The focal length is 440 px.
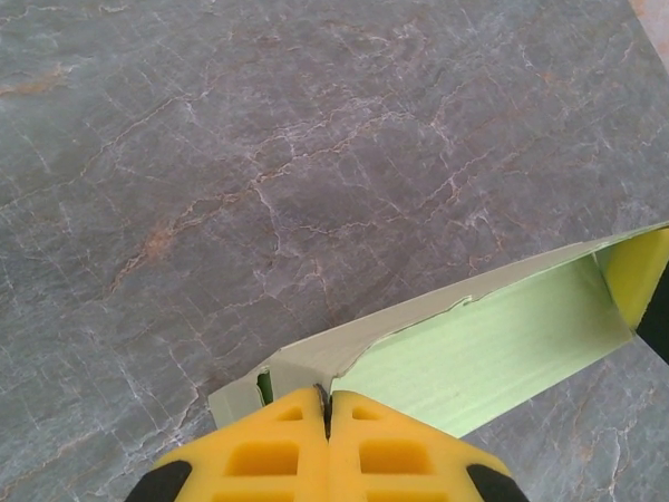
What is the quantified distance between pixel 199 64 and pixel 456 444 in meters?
0.253

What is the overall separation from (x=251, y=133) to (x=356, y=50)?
112 mm

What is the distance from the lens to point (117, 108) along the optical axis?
0.745 feet

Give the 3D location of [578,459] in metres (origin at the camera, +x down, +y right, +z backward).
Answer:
(0.130, 0.152, -0.275)

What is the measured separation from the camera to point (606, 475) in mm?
279

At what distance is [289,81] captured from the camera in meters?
0.278

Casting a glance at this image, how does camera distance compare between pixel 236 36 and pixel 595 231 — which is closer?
pixel 236 36

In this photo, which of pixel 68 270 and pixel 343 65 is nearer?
pixel 68 270

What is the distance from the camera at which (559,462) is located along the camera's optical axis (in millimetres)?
269

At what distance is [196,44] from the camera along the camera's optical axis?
0.851ft

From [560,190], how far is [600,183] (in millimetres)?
53

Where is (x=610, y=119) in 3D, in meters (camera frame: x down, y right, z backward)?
(-0.123, 0.258, -0.415)

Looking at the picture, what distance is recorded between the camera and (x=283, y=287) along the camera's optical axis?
0.766 ft

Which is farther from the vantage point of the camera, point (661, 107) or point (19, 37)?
point (661, 107)

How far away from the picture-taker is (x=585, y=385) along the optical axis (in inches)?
11.69

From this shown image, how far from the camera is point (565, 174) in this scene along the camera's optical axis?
36.1cm

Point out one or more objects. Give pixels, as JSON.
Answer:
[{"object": "box", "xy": [495, 347]}]

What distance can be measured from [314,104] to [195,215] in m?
0.111
